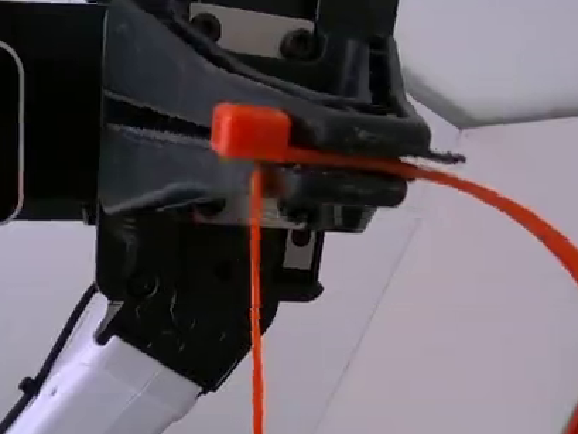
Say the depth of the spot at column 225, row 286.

Roughly 15 centimetres.

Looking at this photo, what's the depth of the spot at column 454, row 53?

It's 78 centimetres away.

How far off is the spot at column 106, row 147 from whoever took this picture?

Somewhere near 12 centimetres.

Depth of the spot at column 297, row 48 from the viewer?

13 centimetres, roughly.

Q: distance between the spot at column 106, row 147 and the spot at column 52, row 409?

About 16 centimetres, straight-line.

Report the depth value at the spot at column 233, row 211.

Maybe 13 centimetres.

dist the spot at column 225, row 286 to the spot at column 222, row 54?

Around 8 centimetres.

